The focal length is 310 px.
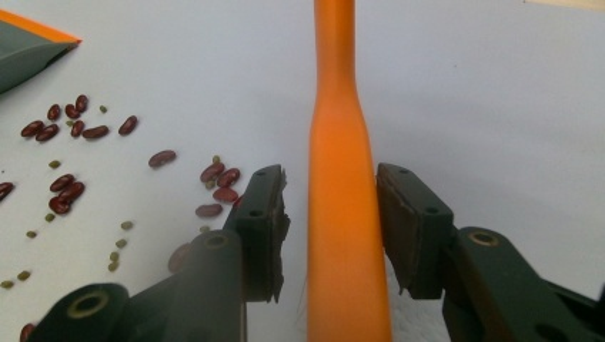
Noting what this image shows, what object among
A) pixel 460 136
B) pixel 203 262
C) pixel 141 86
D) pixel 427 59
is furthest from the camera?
pixel 141 86

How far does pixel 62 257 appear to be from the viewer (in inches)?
6.86

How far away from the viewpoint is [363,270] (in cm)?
7.3

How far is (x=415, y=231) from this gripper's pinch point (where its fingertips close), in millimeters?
46

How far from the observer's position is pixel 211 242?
0.068 meters

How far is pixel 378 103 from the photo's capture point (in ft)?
0.654

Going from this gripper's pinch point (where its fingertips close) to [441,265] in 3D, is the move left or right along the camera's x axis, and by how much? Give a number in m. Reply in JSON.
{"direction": "right", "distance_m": 0.023}

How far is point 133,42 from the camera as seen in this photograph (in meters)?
0.267

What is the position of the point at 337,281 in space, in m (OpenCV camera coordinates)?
(0.008, 0.026, 0.071)

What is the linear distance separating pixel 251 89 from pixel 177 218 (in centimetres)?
10.2

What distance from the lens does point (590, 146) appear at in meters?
0.167

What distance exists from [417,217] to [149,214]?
16.0cm

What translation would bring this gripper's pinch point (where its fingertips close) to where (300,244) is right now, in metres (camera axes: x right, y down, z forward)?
(-0.010, 0.032, 0.048)

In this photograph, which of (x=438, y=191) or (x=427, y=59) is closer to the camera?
(x=438, y=191)

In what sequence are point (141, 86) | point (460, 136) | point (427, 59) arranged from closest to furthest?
point (460, 136), point (427, 59), point (141, 86)

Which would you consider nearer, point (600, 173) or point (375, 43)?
point (600, 173)

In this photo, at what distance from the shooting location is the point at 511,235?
0.490 feet

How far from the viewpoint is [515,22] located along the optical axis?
0.718 feet

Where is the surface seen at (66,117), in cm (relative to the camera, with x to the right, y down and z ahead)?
(-17.7, -4.0, 23.1)

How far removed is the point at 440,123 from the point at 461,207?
54 millimetres

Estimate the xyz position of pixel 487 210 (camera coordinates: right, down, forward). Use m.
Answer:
(0.094, 0.020, 0.157)

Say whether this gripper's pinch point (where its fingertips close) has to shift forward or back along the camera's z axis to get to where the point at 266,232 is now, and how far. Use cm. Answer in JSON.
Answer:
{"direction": "back", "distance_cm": 4.0}

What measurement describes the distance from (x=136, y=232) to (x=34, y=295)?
59 mm

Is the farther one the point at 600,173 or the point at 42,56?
the point at 42,56

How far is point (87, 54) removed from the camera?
267 mm

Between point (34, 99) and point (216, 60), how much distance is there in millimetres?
150

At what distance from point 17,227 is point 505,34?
0.342m
